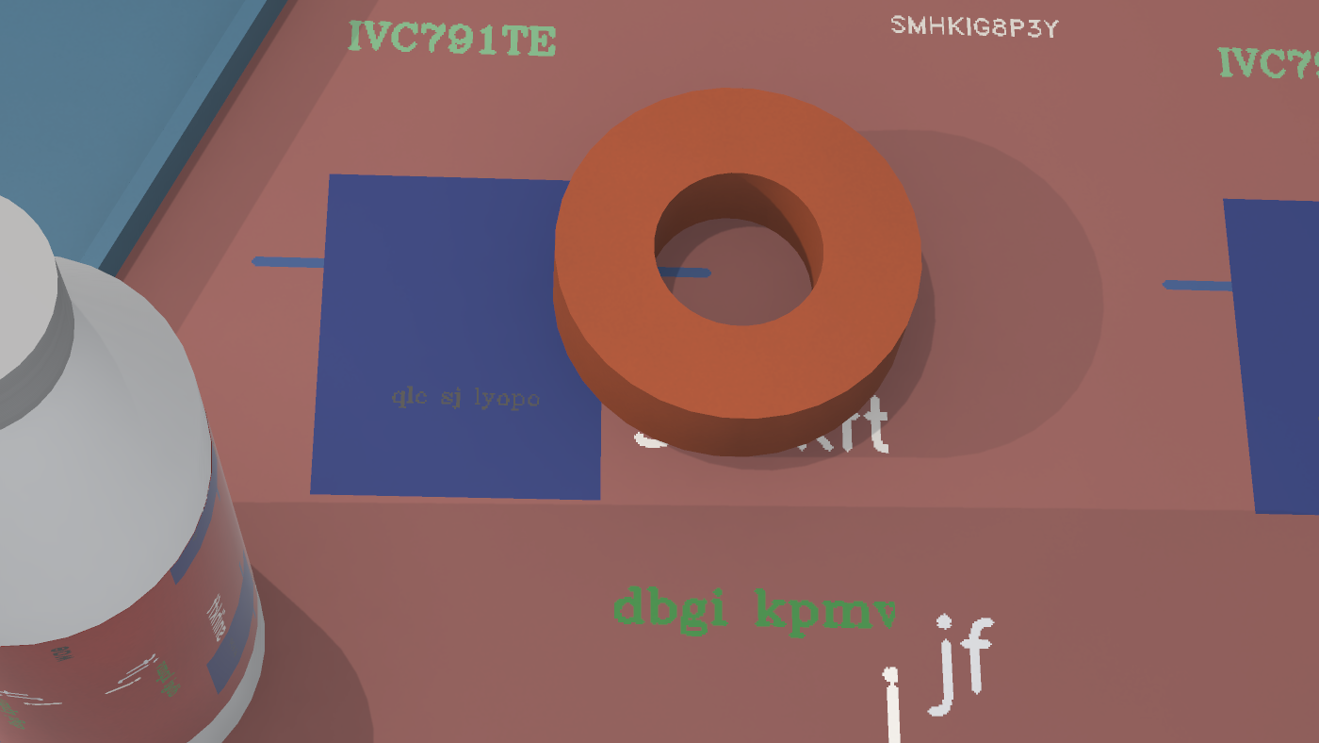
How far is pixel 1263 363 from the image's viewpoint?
1.561 feet

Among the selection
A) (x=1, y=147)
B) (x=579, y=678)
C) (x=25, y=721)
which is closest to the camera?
(x=25, y=721)

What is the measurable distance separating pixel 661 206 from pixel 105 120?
0.11 m

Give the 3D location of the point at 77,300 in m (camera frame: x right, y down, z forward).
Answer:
(-0.078, -0.010, 0.328)

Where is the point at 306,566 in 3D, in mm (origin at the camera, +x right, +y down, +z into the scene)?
(-65, 36, 448)

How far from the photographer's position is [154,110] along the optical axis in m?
0.48

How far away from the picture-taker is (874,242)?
1.509 feet

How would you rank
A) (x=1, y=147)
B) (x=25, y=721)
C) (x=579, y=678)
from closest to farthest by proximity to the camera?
1. (x=25, y=721)
2. (x=579, y=678)
3. (x=1, y=147)

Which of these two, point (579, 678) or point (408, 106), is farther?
point (408, 106)

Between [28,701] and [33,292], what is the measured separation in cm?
9.4

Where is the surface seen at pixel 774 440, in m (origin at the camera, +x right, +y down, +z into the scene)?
(0.022, 0.013, 0.456)

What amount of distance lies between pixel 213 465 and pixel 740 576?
0.404 ft

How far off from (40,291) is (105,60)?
0.623 feet

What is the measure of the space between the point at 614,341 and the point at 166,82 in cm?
10.9

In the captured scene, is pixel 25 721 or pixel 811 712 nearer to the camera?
pixel 25 721

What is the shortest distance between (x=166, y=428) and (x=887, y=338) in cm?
15.9

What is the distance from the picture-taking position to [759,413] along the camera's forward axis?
1.459ft

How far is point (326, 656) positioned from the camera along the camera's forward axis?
1.448 ft

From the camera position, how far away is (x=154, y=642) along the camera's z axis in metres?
0.37

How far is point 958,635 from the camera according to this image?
450mm

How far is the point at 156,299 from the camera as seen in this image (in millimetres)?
467

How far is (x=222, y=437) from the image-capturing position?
45.7 centimetres

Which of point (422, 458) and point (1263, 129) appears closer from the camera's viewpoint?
point (422, 458)
